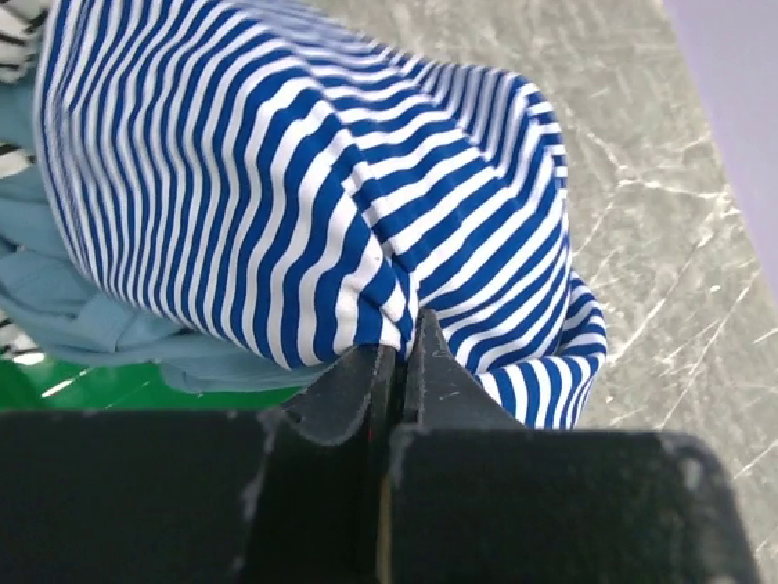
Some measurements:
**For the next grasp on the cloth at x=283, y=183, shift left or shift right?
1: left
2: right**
1

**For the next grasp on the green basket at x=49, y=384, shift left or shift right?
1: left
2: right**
1

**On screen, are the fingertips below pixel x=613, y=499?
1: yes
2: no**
2

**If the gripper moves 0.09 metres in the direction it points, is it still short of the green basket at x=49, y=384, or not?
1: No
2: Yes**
1

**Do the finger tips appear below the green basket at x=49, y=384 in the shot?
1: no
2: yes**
1

